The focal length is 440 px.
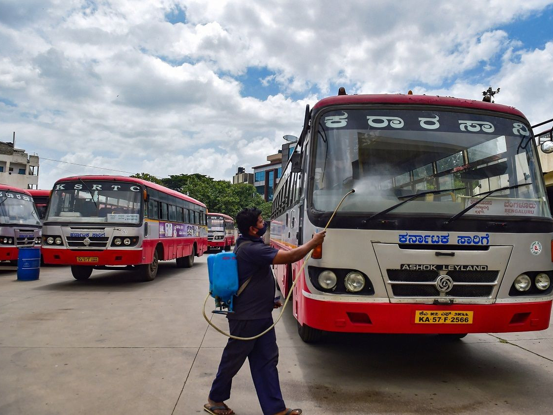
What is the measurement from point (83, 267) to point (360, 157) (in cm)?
997

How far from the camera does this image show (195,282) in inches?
494

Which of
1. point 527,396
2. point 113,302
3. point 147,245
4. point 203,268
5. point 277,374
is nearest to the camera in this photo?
point 277,374

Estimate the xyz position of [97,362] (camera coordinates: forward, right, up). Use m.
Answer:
(4.85, -1.95, -1.68)

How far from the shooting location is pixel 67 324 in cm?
665

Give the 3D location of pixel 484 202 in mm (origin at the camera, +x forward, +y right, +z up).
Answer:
(4248, 1995, 49)

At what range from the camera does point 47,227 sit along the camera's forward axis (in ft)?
34.8

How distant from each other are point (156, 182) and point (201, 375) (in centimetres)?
4895

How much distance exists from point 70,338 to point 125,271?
10394 millimetres

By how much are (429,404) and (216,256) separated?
7.29 ft

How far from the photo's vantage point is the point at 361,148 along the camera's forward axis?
14.7ft

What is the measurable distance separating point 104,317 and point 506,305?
5.90 m

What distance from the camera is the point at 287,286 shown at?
6288 millimetres

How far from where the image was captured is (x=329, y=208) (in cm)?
428

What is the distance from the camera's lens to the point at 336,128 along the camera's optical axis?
457cm

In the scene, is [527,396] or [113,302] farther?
[113,302]

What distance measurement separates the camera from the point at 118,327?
6560 mm

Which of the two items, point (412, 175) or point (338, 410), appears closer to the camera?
point (338, 410)

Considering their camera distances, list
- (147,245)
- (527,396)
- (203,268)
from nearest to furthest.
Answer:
(527,396) → (147,245) → (203,268)

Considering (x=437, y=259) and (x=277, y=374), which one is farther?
(x=437, y=259)

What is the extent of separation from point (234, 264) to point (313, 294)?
109cm

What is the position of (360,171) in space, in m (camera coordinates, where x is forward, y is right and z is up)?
(4.38, 0.83, 0.36)

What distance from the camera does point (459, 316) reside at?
161 inches
